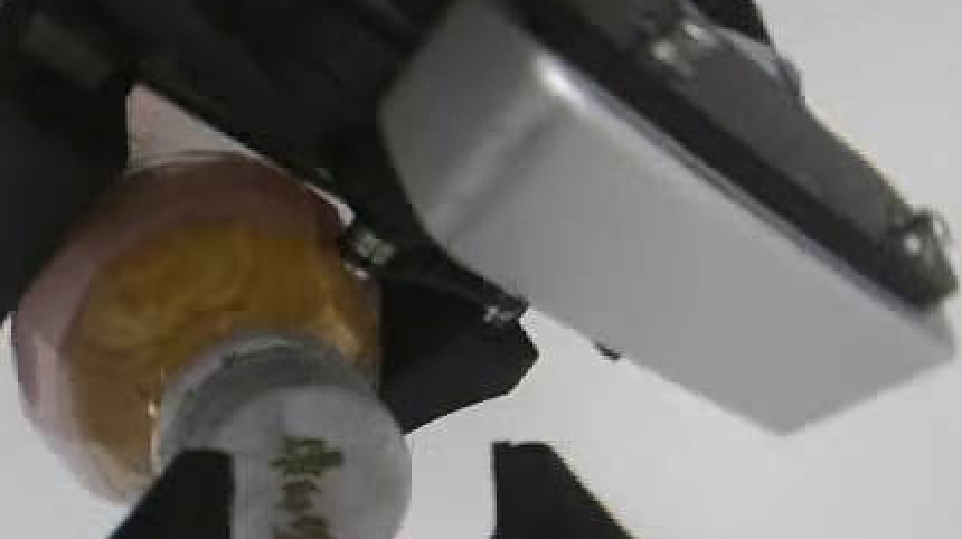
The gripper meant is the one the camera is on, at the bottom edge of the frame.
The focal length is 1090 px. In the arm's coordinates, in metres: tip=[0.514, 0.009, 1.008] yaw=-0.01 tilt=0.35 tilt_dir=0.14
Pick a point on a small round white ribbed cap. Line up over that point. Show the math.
Small round white ribbed cap: pixel (318, 452)
Spot straight below the gripper: (315, 453)
Gap right in the image ≈ 0.001 m
Gap up in the image ≈ 0.000 m
Image right, in the arm's axes = (cos(yaw), sin(yaw)) = (cos(-0.01), sin(-0.01)) = (1.000, -0.010)
Image up, in the arm's axes = (-sin(yaw), cos(yaw)) = (0.010, 1.000)
Move = gap right · image right + gap up · image up = 0.001 · (1.000, -0.010) + 0.000 · (0.010, 1.000) = (0.001, 0.000) m
Target = tip + move = (0.514, 0.009) + (0.001, 0.000) = (0.515, 0.009) m
Length of the move = √(0.001² + 0.000²) = 0.001 m
Lined up before the move (within 0.02 m)? 0.001 < 0.02, so yes
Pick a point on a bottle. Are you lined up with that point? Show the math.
Bottle: pixel (200, 318)
Spot straight below the gripper: (315, 453)
Gap right in the image ≈ -0.005 m
Gap up in the image ≈ 0.004 m
Image right, in the arm's axes = (cos(yaw), sin(yaw)) = (cos(-0.01), sin(-0.01)) = (1.000, -0.010)
Image up, in the arm's axes = (-sin(yaw), cos(yaw)) = (0.010, 1.000)
Move = gap right · image right + gap up · image up = -0.005 · (1.000, -0.010) + 0.004 · (0.010, 1.000) = (-0.005, 0.004) m
Target = tip + move = (0.514, 0.009) + (-0.005, 0.004) = (0.509, 0.013) m
Length of the move = √((-0.005)² + 0.004²) = 0.006 m
Lined up (within 0.02 m)? 0.006 < 0.02, so yes
